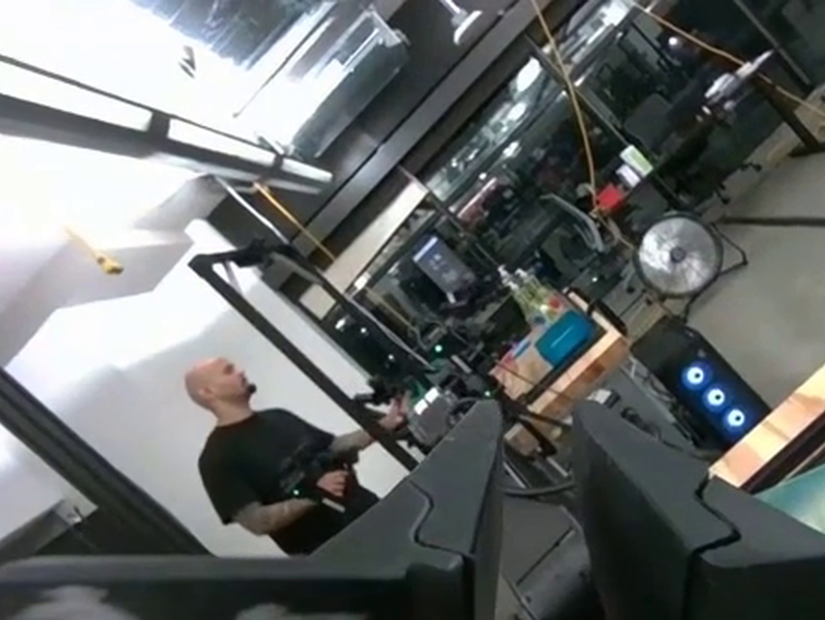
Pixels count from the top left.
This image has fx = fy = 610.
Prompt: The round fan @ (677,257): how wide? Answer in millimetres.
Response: 493 millimetres

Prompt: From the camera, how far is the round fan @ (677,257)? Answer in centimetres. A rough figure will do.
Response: 371 centimetres

